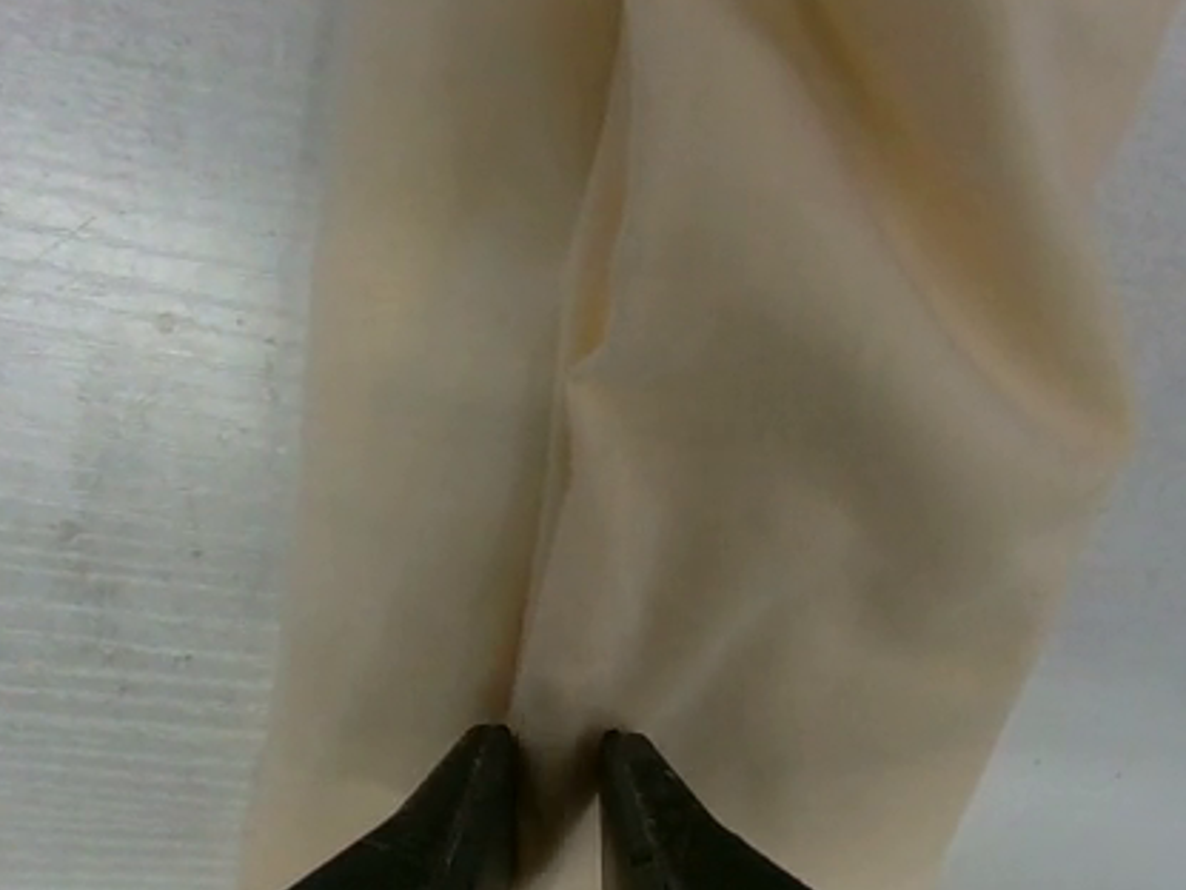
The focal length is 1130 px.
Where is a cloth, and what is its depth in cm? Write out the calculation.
Position in the image: (719, 412)
Endpoints: (309, 400), (1101, 493)
Size in pixels = sqrt((1101 - 309)^2 + (493 - 400)^2) = 797 px
Physical size ≈ 11.0 cm
Depth = focal length * physical size / size in pixels = 1130 * 11.0 / 797 = 15.6 cm
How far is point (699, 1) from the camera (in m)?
0.120
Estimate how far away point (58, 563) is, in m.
0.155
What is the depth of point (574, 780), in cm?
15.9
